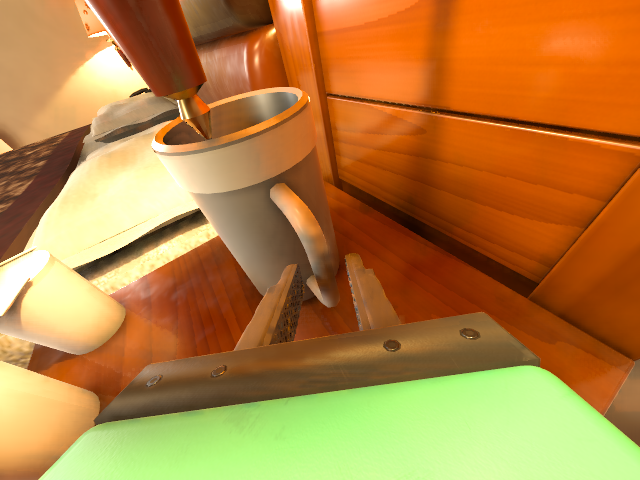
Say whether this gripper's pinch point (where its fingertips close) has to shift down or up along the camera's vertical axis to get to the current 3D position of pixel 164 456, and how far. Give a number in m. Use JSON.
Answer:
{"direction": "down", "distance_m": 0.017}

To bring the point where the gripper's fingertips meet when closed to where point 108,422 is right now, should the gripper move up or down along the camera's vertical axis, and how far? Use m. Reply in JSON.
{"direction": "down", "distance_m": 0.020}

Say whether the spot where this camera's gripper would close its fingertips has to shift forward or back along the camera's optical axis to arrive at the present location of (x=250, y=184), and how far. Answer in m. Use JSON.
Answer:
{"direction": "back", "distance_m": 0.029}

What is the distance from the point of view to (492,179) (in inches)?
8.29

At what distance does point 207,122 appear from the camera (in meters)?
0.123

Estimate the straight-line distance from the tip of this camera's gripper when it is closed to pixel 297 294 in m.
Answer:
0.034

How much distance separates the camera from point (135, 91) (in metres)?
1.915

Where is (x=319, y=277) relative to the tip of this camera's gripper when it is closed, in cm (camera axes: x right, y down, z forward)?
(-0.4, 0.1, -1.5)

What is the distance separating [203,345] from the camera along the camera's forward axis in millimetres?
260

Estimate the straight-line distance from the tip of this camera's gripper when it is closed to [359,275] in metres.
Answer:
0.053

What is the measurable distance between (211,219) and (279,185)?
0.234ft

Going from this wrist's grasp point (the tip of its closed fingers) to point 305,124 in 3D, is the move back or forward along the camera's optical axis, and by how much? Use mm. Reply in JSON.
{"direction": "back", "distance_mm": 21}

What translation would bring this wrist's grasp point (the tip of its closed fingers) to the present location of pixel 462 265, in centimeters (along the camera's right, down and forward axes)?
(16.3, 0.3, 8.3)

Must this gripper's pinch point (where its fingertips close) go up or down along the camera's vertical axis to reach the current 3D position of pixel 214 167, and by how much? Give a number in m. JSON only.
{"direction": "up", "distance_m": 0.072}

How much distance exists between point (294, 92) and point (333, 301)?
0.178 metres

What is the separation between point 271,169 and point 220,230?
0.080 m

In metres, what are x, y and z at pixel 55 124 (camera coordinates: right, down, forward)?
(-2.052, -0.896, 1.764)

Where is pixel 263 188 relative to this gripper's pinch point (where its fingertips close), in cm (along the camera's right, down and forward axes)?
(-4.4, -6.3, -2.1)

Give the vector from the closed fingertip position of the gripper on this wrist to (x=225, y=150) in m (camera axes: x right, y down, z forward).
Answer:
(-0.060, -0.080, -0.047)

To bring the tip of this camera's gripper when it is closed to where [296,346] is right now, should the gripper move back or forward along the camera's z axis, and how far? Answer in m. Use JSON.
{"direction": "back", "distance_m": 0.114}
